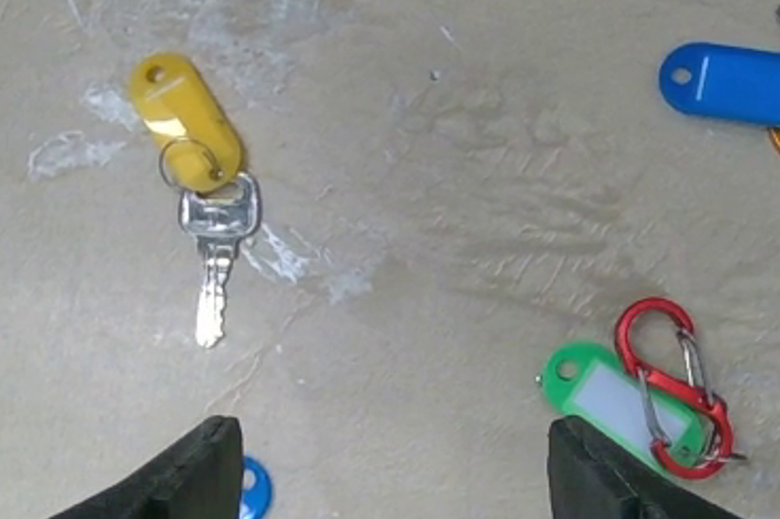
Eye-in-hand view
1. If the red clip gets towed away from the middle of the image, which side goes first, left or right?
right
2. Would a robot that believes the yellow-tagged key at <196, 134> is further left than the blue-tagged key at <747, 85> in this view be mistaken?
no
3. If the left and right halves of the photo were swapped, would the blue-tagged key at <747, 85> end up in the right half?
no
4. If a flashlight at the yellow-tagged key at <196, 134> were aimed straight at the green tag at <586, 382>, which way across the photo would its beam point, left or right?
right
5. Compared with panning right, does panning the camera left carry less or more chance of the red clip blocking the middle of the view?
less
6. In pixel coordinates where y counts downward from the top row, which of the yellow-tagged key at <196, 134> or the red clip has the larger y value?
the red clip
